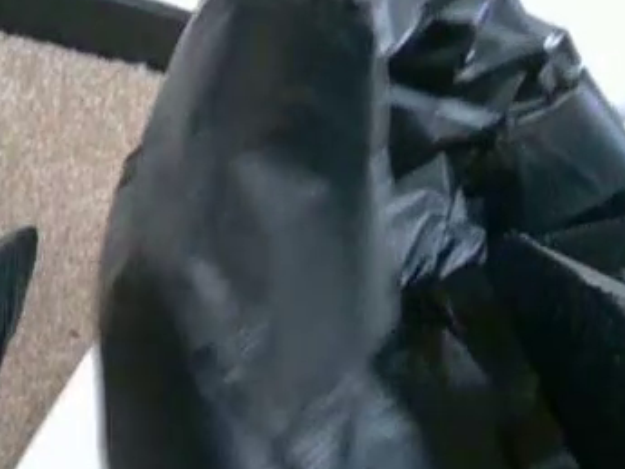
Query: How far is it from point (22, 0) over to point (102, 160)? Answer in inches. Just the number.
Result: 4.0
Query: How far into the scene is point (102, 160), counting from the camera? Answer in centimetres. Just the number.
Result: 42.6
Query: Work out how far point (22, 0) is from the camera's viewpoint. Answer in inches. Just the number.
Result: 15.6
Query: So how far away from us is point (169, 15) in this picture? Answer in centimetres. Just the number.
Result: 46.6
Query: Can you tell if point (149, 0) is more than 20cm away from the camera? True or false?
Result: true
